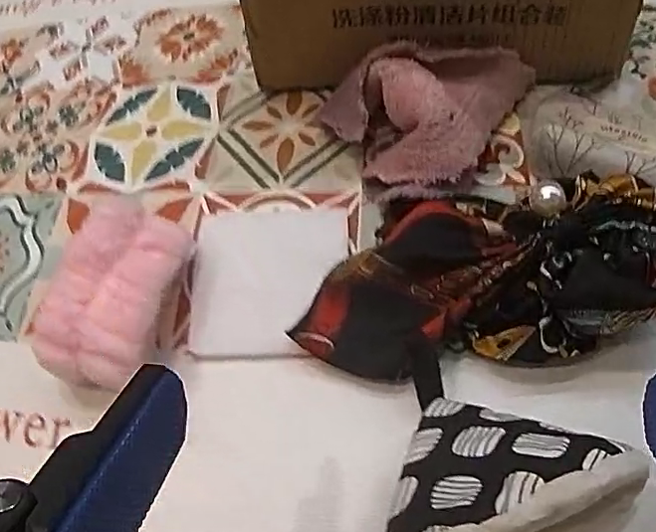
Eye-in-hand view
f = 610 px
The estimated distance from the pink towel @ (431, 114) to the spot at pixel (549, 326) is 0.115 metres.
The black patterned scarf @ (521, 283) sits 0.263 metres from the camera.
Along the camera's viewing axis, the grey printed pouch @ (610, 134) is 0.312 metres out.
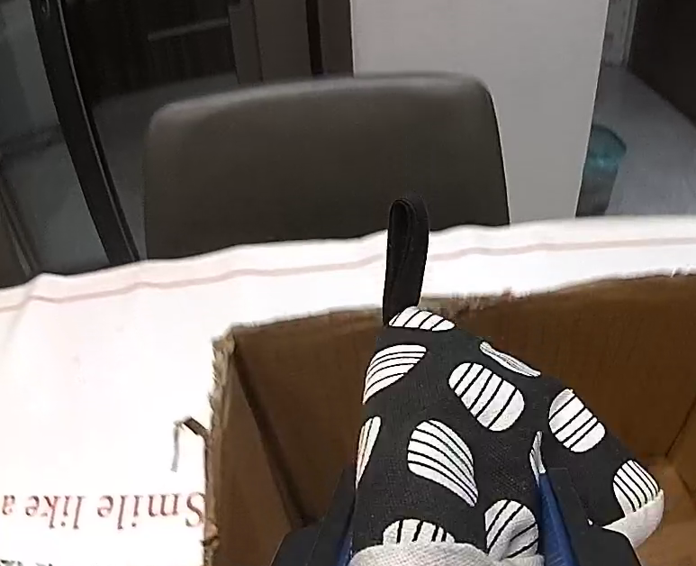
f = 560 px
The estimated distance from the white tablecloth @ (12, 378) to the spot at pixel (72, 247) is 1.411 metres.
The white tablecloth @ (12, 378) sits 0.422 metres from the camera.
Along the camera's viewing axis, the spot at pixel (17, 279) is 0.560 metres out.
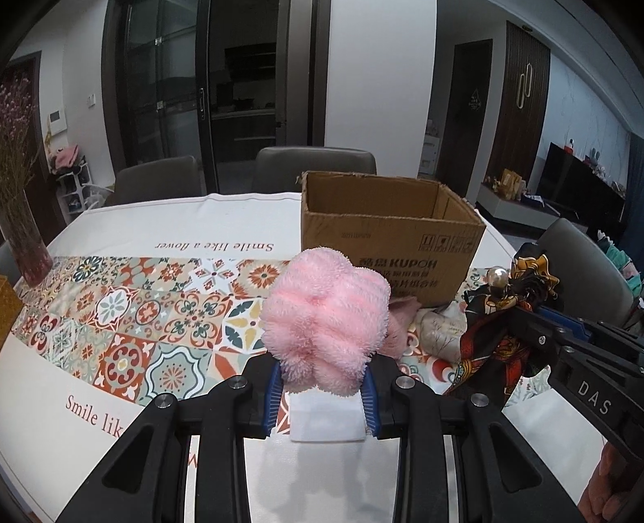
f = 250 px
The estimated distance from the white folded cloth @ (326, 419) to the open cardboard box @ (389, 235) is 0.215 metres.
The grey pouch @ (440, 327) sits 0.318 metres from the camera.
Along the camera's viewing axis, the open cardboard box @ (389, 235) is 0.276 metres out.
